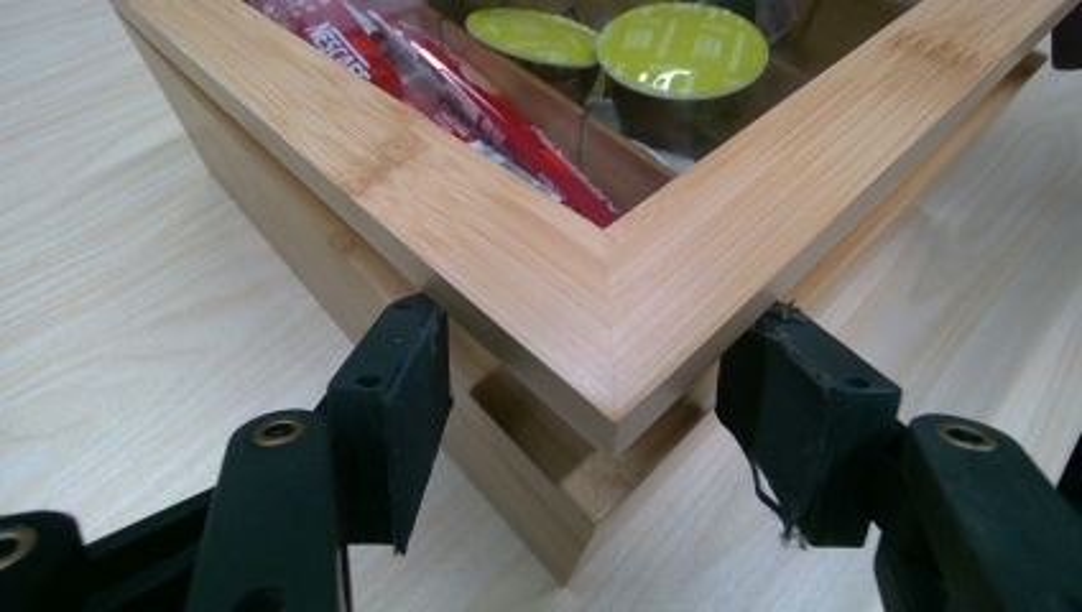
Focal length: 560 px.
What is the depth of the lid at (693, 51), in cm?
17.3
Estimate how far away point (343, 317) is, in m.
0.18
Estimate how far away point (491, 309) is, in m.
0.08
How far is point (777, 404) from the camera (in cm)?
7.7
